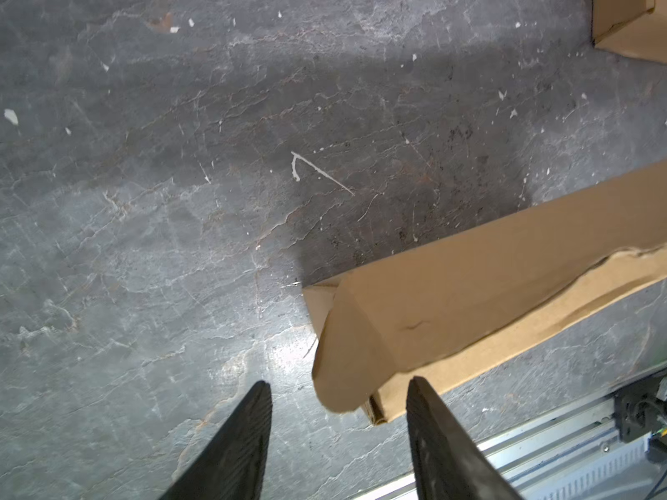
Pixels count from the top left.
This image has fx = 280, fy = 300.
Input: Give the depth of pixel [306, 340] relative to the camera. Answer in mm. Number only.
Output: 275
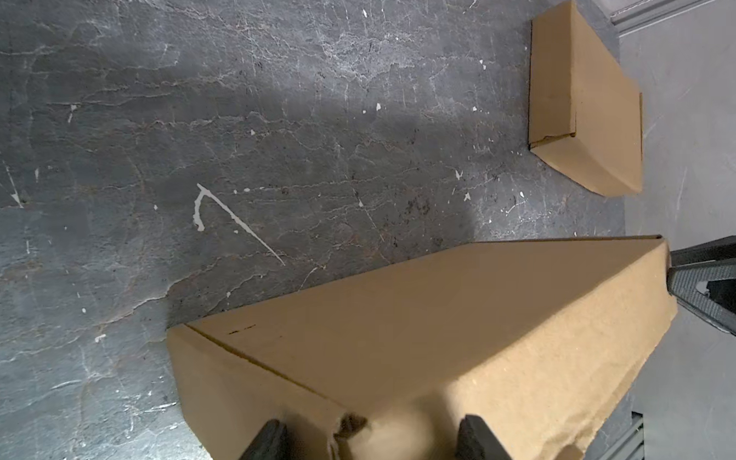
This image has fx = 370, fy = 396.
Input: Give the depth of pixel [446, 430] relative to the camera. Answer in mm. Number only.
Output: 95
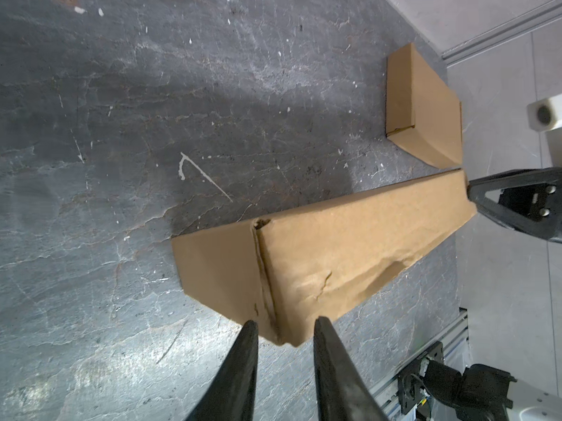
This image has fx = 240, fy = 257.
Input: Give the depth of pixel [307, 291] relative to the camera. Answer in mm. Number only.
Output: 117
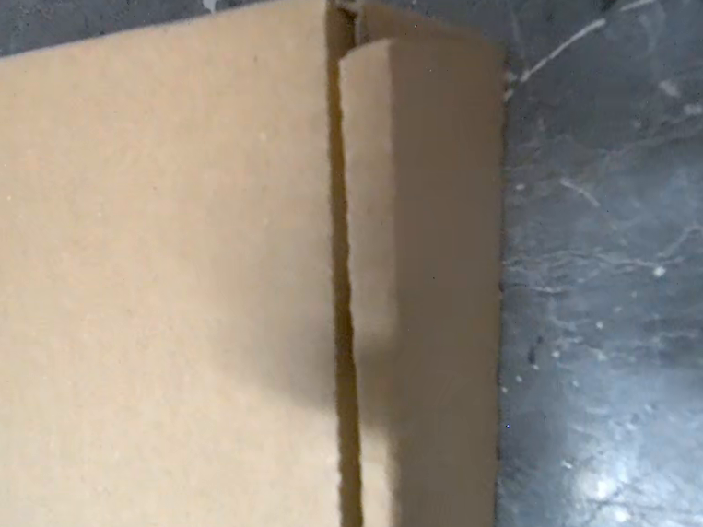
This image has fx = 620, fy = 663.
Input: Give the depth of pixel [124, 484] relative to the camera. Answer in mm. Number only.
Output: 158
